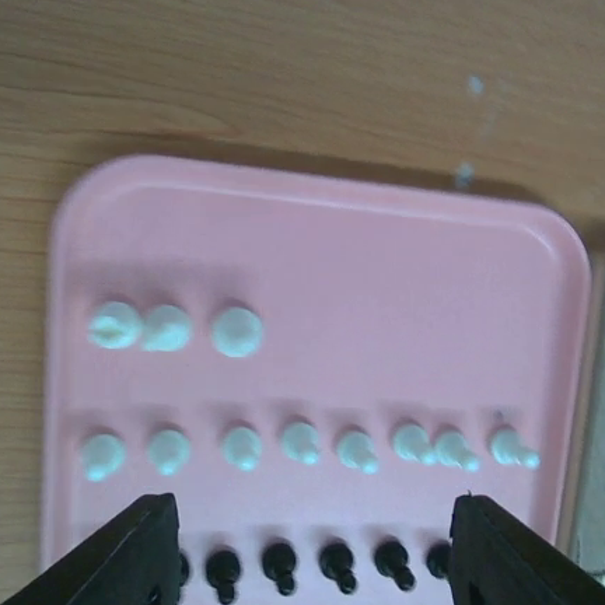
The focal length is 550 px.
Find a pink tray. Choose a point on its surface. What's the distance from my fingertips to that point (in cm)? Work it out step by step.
Where the fingertips would meet: pixel (316, 529), depth ≈ 9.5 cm
Pink tray: pixel (425, 307), depth ≈ 23.7 cm
Ahead = object depth − fingertip depth = 23.7 − 9.5 = 14.2 cm
Right of the fingertips ≈ 4.8 cm
Down from the fingertips ≈ -4.5 cm
Straight-line distance = √(ahead² + right² + down²) = √(14.2² + 4.8² + (-4.5)²) = 15.7 cm
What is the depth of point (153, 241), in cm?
20.9
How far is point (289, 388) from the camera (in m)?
0.228
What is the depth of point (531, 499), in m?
0.258
